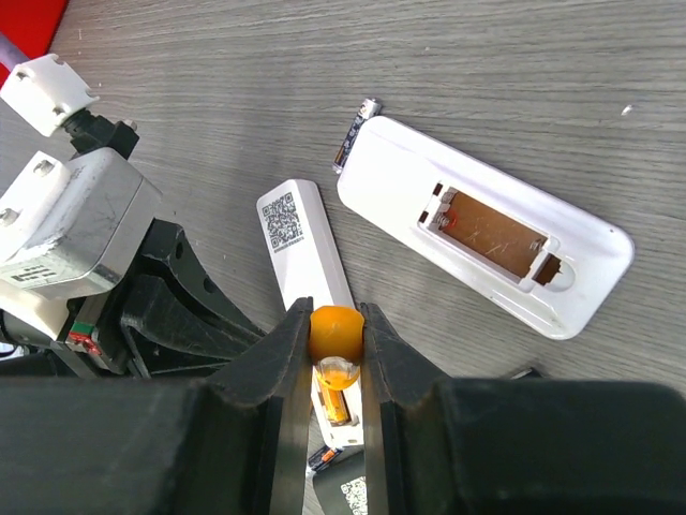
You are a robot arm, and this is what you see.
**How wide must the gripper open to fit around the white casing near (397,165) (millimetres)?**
I'd put it at 48 millimetres.

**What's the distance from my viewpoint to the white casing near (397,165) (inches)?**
It's 7.7 inches away.

